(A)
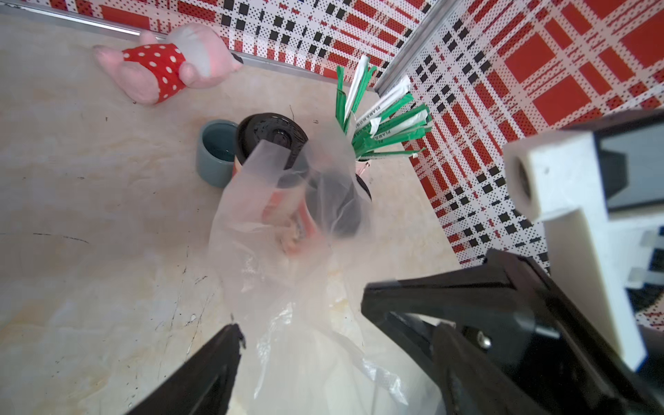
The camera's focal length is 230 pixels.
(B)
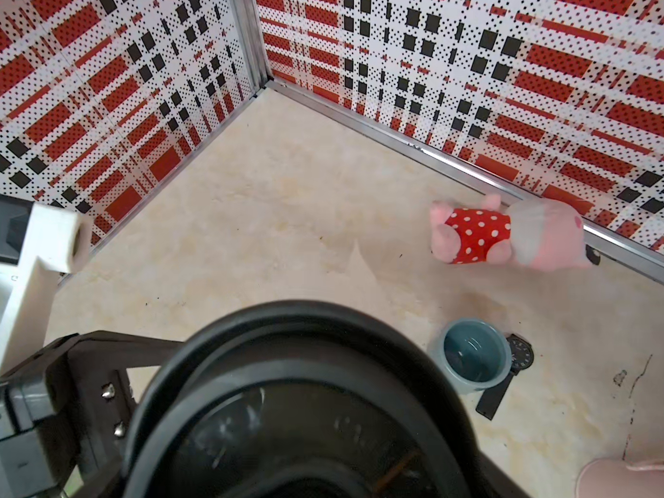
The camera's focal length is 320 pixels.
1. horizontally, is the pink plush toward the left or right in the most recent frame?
Right.
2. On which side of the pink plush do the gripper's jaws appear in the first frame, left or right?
Right.
